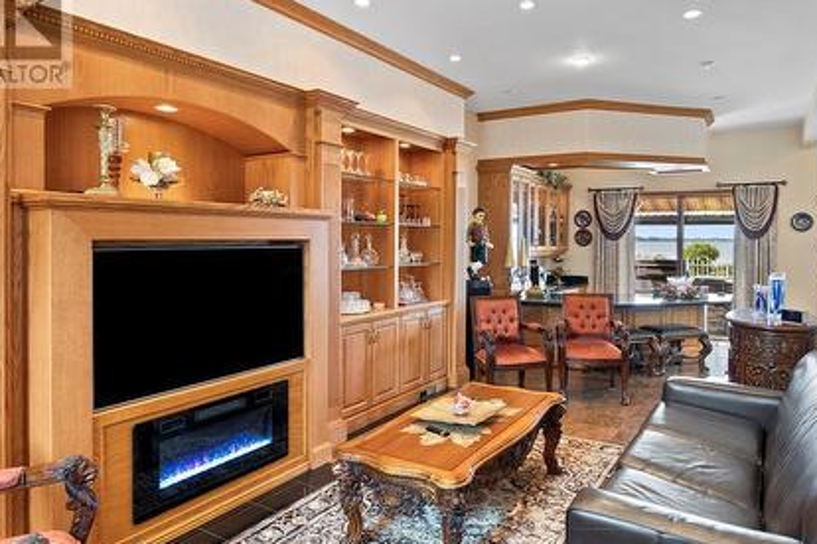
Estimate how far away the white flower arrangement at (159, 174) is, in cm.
299.8
